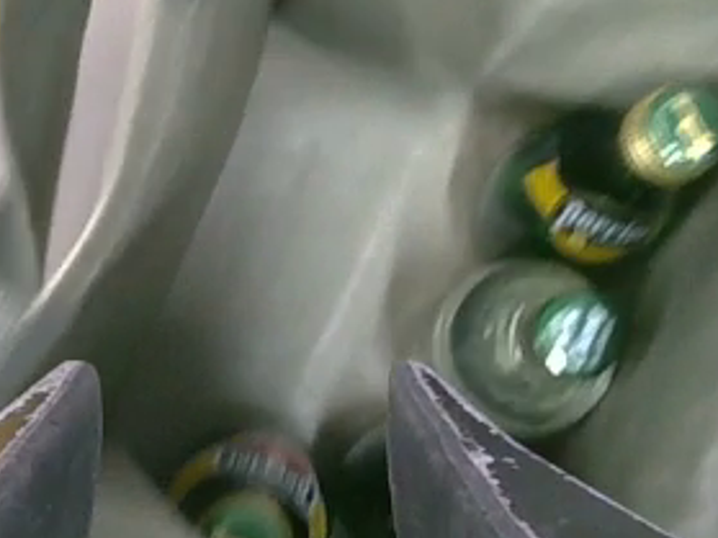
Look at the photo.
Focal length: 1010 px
Question: The location of the green-capped bottle near (248,492): how do I move the Chang bottle near (590,184) there, using the camera's left/right, up/down and forward/back? I need it in cm. Count right and down and forward as positive. Format: JSON
Answer: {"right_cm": -11.8, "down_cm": 9.4, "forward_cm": -5.4}

Question: Is the Chang bottle near (590,184) narrow enough relative to a 3.3 cm gripper opening? Format: JSON
Answer: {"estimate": false}

